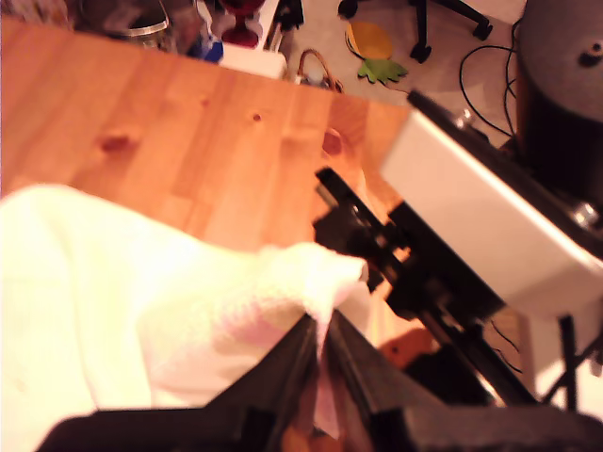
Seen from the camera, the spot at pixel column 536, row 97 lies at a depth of 12.9 centimetres.
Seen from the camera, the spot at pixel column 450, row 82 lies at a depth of 194.0 centimetres.
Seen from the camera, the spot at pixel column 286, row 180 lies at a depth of 46.4 centimetres.
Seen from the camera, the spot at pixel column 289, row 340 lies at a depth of 10.9 centimetres.
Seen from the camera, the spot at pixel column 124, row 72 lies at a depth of 51.8 centimetres.
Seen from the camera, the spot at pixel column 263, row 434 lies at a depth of 6.4 centimetres.
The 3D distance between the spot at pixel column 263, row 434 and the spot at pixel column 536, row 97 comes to 12.2 centimetres.
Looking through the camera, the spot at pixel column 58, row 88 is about 48.7 centimetres away.
